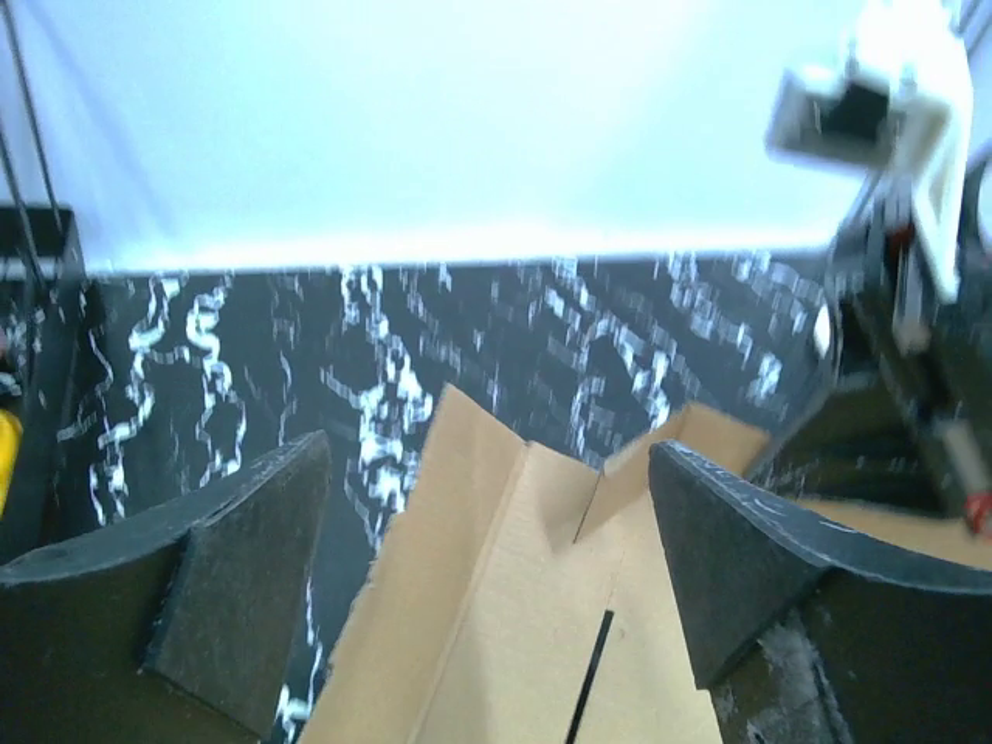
how far the box at (515, 619) from gripper fingers
Roughly is fine.
roughly 148 mm
